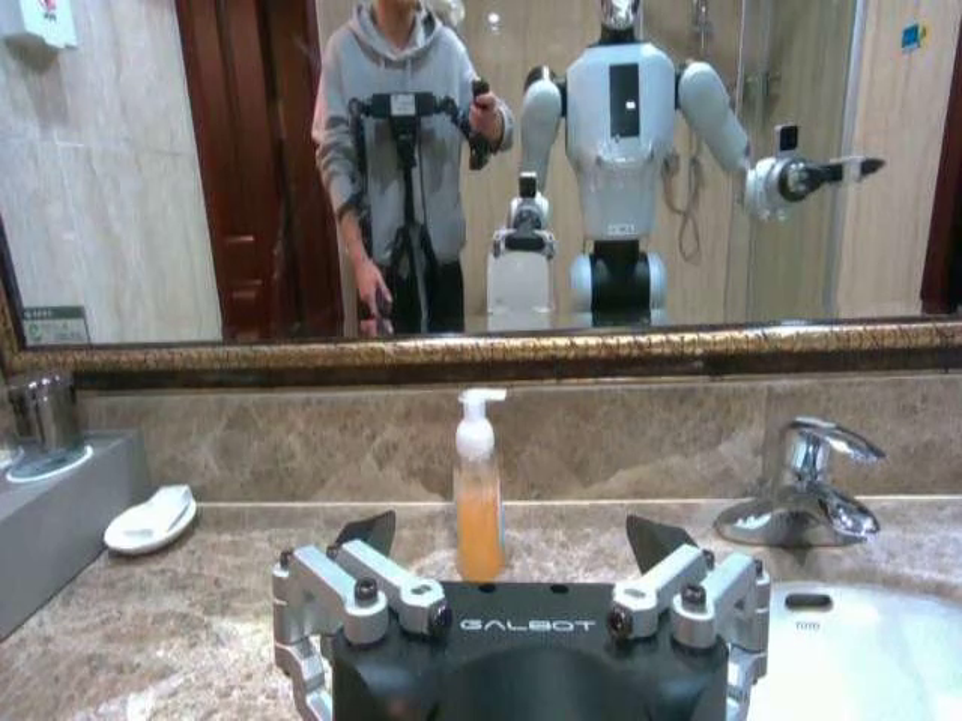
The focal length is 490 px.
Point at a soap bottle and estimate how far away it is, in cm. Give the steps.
Location: (475, 473)
Opposite edges: (454, 485), (499, 486)
Size in pixels = sqrt((499 - 454)^2 + (486 - 485)^2) = 45 px
Real size: about 4.0 cm
Depth = focal length * real size / size in pixels = 490 * 4.0 / 45 = 43.6 cm
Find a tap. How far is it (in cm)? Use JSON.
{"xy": [800, 511], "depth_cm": 42.0}
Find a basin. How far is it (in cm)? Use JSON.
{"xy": [857, 652], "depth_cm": 41.5}
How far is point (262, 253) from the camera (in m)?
1.543
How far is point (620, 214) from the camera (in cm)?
100.9
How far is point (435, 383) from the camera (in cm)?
51.4
